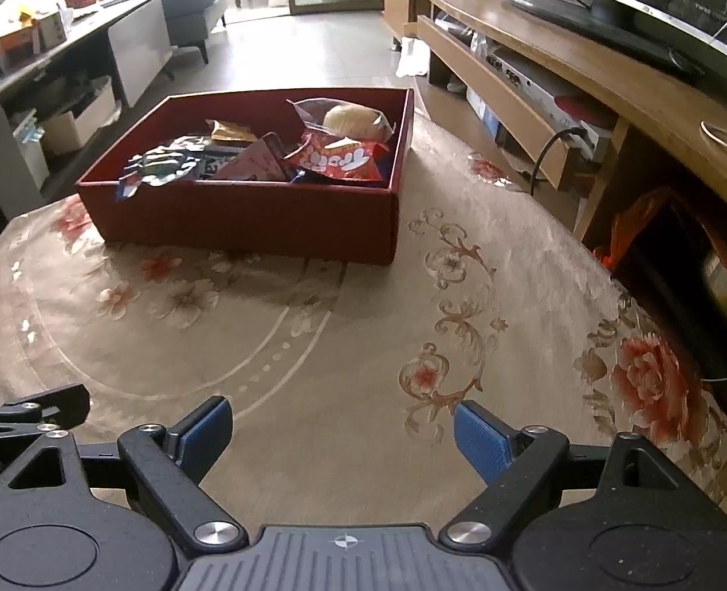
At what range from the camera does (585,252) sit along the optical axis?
32.6 centimetres

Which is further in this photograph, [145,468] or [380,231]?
[380,231]

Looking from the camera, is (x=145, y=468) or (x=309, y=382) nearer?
(x=145, y=468)

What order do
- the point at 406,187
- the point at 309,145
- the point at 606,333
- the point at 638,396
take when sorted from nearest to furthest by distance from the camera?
the point at 638,396 → the point at 606,333 → the point at 309,145 → the point at 406,187

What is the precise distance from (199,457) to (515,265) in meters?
0.28

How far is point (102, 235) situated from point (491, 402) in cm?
35.7

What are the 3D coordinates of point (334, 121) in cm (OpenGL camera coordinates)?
(-2.5, 15.3, -35.6)

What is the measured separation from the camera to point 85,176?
0.31 m

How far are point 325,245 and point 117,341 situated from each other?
0.563 feet

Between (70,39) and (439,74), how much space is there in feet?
2.93

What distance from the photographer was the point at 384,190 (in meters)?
0.27

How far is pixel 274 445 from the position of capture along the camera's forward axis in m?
0.23

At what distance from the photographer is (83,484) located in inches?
2.33

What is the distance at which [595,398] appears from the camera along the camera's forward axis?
244mm

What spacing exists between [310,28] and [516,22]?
1.80m

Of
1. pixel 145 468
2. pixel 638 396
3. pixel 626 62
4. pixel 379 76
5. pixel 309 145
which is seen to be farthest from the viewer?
pixel 379 76

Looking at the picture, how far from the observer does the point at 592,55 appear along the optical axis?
409mm

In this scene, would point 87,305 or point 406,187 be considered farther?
point 406,187

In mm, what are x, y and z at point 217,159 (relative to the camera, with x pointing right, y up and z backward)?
(-124, 118, -341)

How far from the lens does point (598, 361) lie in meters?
0.26

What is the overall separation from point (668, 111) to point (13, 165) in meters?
0.90

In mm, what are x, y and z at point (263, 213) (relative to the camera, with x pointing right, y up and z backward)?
(-71, 59, -297)

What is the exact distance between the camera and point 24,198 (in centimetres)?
55.2
